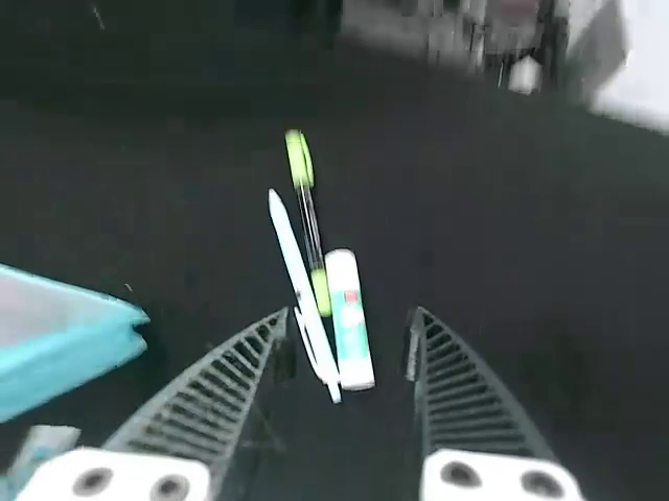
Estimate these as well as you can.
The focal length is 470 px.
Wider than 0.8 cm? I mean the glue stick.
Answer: Yes
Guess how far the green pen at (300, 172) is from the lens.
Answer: Approx. 31.9 cm
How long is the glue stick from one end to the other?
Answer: Approx. 8.6 cm
